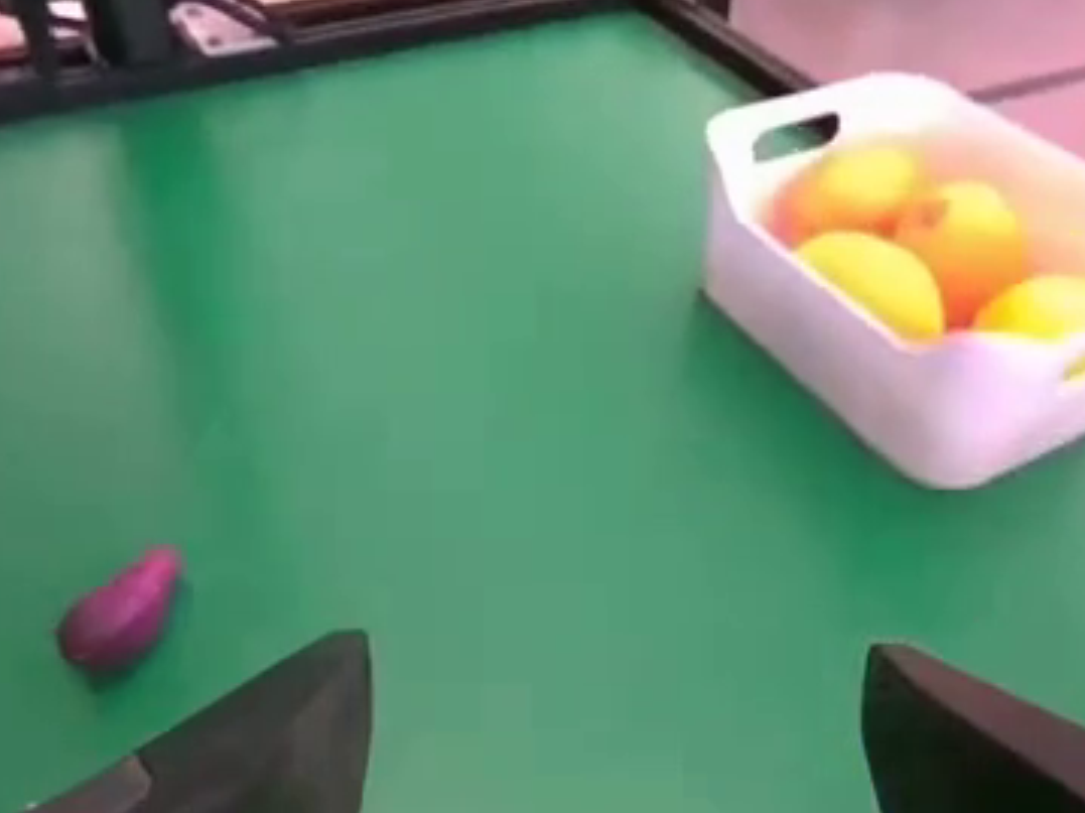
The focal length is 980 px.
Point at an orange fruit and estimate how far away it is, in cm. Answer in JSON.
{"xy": [959, 231], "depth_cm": 42.4}
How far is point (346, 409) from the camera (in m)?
0.426
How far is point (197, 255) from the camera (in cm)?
50.5
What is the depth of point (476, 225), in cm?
53.1
